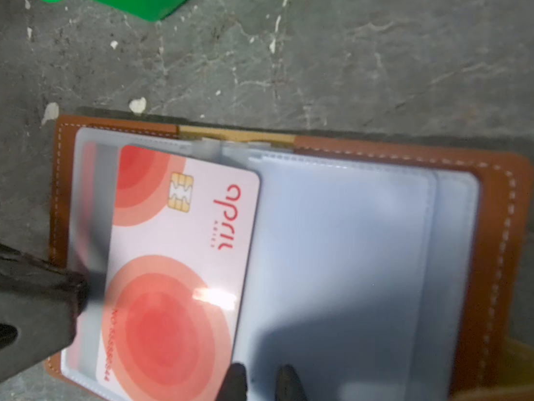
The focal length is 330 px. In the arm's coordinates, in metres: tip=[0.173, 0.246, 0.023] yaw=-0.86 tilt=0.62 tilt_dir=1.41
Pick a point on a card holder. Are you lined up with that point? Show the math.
Card holder: pixel (504, 225)
Where the gripper would land if lowered straight down: (264, 372)
Offset right in the picture: about 0.061 m
Offset up in the picture: about 0.044 m
Picture right, in the arm's axes = (cos(yaw), sin(yaw)) = (cos(-0.86), sin(-0.86)) = (0.652, -0.758)
Picture up, in the arm's axes = (-sin(yaw), cos(yaw)) = (0.758, 0.652)
Move = offset right * picture right + offset up * picture up = 0.061 * (0.652, -0.758) + 0.044 * (0.758, 0.652) = (0.073, -0.018) m
Goal = tip + move = (0.173, 0.246) + (0.073, -0.018) = (0.246, 0.228) m
Distance to move = sqrt(0.073^2 + (-0.018)^2) = 0.075 m
Lined up (within 0.02 m)? 0.075 >= 0.02, so no
